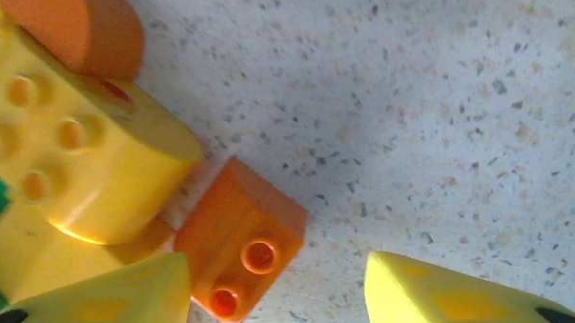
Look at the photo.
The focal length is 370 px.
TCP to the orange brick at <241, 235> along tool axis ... 0.6 cm
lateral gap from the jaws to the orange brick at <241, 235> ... left 0.9 cm
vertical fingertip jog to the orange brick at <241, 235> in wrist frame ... up 0.6 cm
